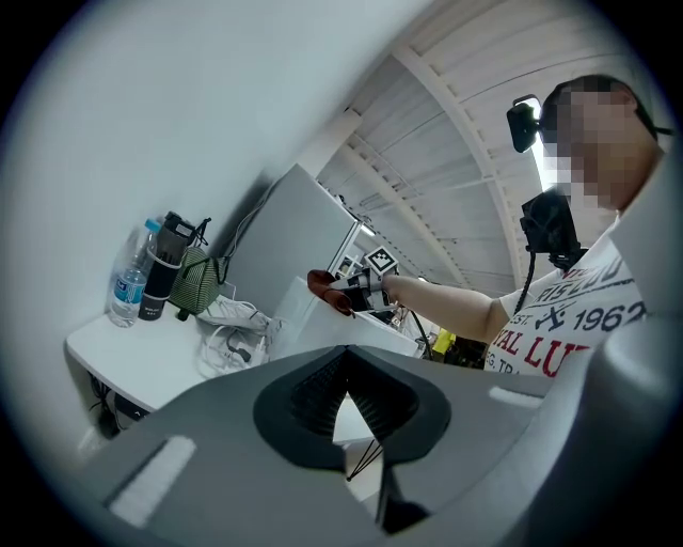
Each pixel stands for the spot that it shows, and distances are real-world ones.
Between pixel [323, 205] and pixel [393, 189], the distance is 213.6 centimetres.
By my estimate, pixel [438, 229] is 279.6 centimetres from the camera.
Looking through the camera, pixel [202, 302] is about 38.7 centimetres away.
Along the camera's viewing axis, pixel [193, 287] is 36.3 centimetres out.
